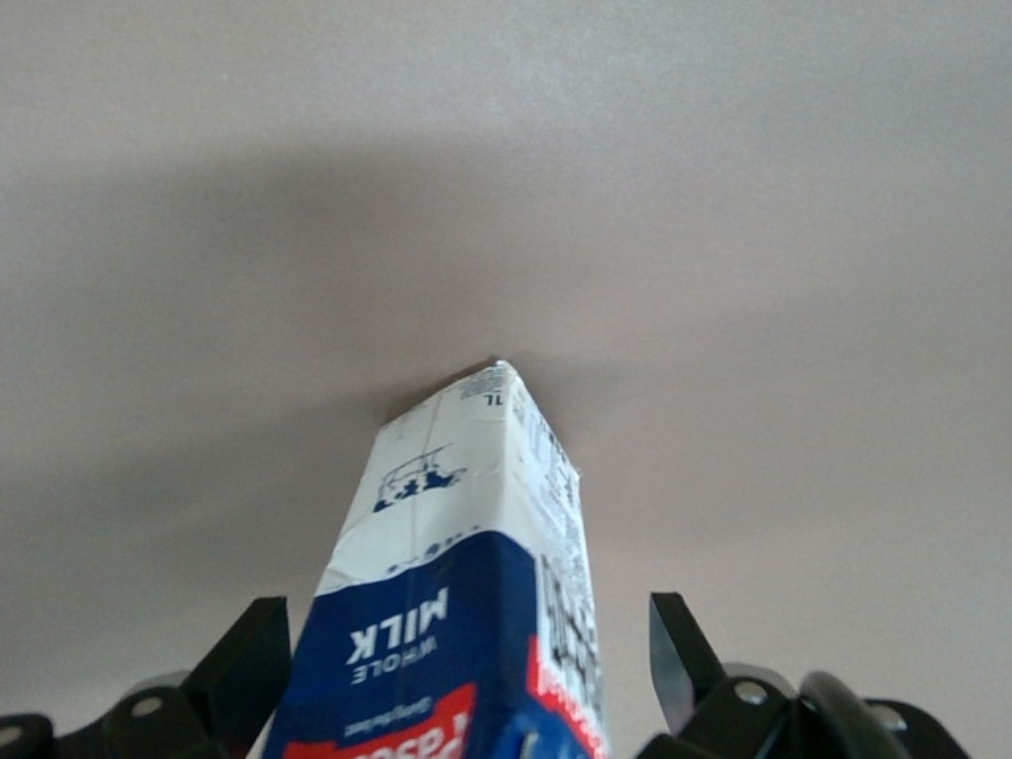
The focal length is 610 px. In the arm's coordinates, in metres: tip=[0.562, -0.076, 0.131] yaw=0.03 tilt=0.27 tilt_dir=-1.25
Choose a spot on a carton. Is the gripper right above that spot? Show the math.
Carton: pixel (457, 617)
Spot straight below the gripper: (460, 405)
Gap right in the picture ~ -0.003 m
Gap up in the picture ~ 0.016 m, ignoring height (the point only appears below the landing spot because of the viewpoint)
Picture right, in the arm's axes = (cos(yaw), sin(yaw)) = (cos(0.03), sin(0.03)) = (1.000, 0.030)
Picture up, in the arm's axes = (-sin(yaw), cos(yaw)) = (-0.030, 1.000)
Move = gap right * picture right + gap up * picture up = -0.003 * (1.000, 0.030) + 0.016 * (-0.030, 1.000) = (-0.003, 0.016) m
Target = tip + move = (0.562, -0.076) + (-0.003, 0.016) = (0.559, -0.060) m
Length of the move = sqrt((-0.003)**2 + 0.016**2) = 0.016 m
Lined up (within 0.02 m)? 0.016 < 0.02, so yes
